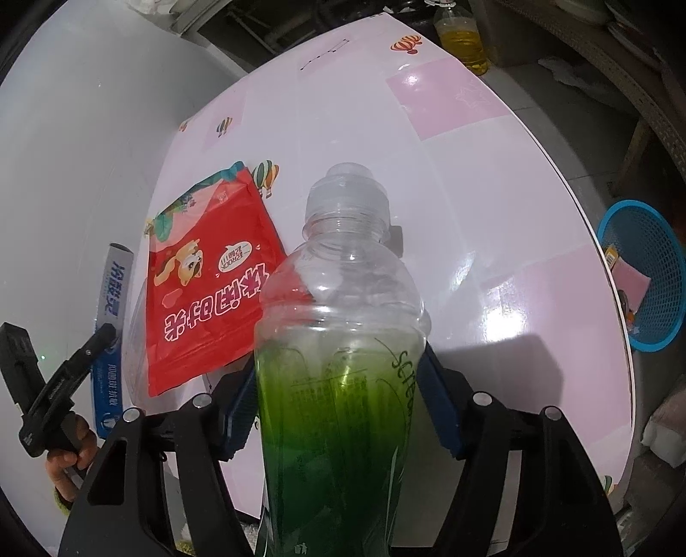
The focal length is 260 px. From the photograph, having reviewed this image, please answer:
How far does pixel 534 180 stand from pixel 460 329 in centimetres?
9.7

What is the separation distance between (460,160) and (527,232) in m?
0.061

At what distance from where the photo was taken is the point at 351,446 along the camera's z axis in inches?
2.90

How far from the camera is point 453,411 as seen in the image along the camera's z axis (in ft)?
0.226

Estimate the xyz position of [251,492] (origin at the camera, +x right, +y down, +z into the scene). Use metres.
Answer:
(-0.071, 0.168, 0.153)

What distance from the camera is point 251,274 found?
18.3 cm

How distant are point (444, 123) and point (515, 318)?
0.137m

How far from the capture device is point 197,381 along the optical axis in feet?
0.703

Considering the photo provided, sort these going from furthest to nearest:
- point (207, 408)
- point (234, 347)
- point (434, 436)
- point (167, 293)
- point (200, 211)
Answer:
point (200, 211) > point (167, 293) > point (234, 347) > point (434, 436) > point (207, 408)

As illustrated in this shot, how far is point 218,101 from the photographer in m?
0.419

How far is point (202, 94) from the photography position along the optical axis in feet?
2.191

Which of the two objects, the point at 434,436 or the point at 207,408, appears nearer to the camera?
the point at 207,408

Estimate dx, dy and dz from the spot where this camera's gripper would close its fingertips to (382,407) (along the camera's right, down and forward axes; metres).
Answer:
(0.013, 0.004, -0.051)

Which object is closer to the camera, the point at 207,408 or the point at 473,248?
the point at 207,408

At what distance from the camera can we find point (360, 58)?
0.222m

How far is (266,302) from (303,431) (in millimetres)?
49

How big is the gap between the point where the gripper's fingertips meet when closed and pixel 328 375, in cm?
5.2

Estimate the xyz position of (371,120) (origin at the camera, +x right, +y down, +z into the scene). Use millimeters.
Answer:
(25, -133, 185)

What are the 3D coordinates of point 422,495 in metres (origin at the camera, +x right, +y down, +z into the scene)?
(0.044, 0.113, 0.102)

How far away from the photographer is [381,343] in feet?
0.274

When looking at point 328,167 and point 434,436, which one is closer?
point 434,436

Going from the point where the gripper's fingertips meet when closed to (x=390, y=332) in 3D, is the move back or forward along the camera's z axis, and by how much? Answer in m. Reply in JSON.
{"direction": "back", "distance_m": 0.043}

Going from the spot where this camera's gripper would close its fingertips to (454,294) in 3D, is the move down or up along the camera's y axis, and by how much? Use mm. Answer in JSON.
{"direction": "up", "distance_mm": 31}

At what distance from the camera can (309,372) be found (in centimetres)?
7.9

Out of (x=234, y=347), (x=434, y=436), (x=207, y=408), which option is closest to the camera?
(x=207, y=408)

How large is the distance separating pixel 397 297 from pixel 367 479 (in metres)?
0.067

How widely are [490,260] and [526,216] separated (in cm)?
3.4
